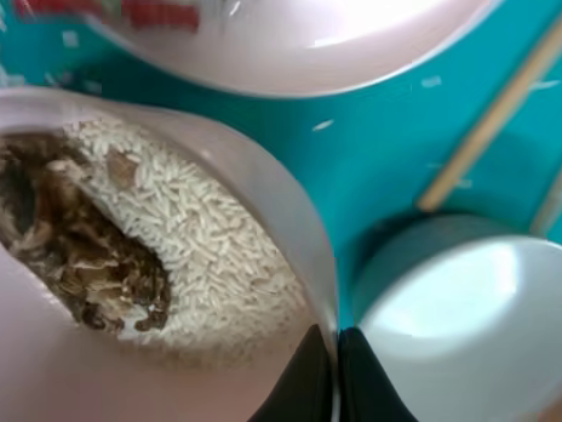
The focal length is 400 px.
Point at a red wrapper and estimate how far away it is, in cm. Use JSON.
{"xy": [133, 4], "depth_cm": 11.1}
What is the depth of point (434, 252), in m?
0.15
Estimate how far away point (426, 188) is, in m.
0.19
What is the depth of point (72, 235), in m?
0.13
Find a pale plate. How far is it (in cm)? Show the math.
Pixel: (316, 40)
Endpoints: (115, 41), (454, 41)
Apparent size = 454 - 115 = 339 px
Physical size: about 11.4 cm
Distance from the camera = focal length * physical size / apparent size = 400 * 11.4 / 339 = 13.5 cm
